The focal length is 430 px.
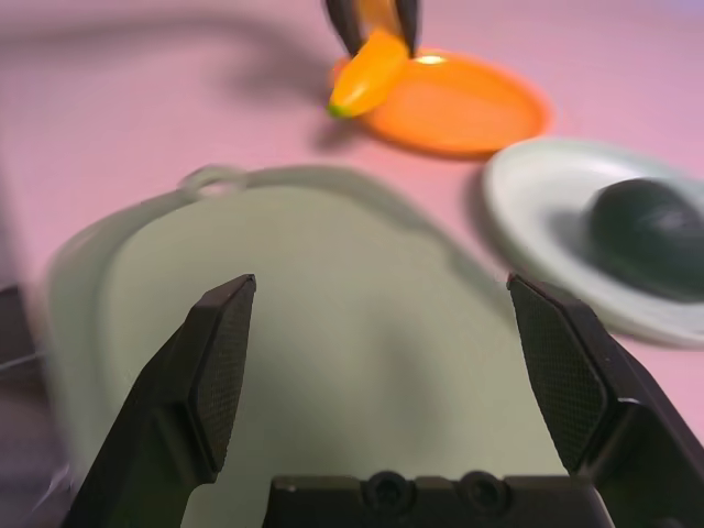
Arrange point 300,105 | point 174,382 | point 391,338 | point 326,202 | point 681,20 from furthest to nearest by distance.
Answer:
point 681,20 > point 300,105 > point 326,202 > point 391,338 > point 174,382

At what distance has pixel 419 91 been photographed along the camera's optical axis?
414 millimetres

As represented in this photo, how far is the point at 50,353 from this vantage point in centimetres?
19.4

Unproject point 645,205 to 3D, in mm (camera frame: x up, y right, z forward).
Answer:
(32, 162, 233)

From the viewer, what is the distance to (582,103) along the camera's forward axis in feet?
1.45

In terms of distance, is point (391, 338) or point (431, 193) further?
point (431, 193)

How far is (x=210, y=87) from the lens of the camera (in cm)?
38.4

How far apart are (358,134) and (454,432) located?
0.25 m

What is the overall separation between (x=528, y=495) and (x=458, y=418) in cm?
13.6

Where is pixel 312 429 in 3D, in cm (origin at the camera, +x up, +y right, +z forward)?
(-6.8, -1.4, 17.8)

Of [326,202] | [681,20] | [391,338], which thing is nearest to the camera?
[391,338]

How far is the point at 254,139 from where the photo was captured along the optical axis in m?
0.33

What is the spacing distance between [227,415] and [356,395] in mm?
102

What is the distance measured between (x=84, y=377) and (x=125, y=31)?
1.356 feet

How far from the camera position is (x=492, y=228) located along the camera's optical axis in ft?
0.94

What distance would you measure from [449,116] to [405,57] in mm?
84

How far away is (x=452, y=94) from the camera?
0.42 metres

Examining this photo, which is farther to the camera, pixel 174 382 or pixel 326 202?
pixel 326 202

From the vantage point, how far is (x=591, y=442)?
0.08 meters

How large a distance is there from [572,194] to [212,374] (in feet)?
1.01

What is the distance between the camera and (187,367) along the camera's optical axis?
0.277 ft

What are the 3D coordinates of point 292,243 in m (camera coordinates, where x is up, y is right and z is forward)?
(0.012, -0.031, 0.253)
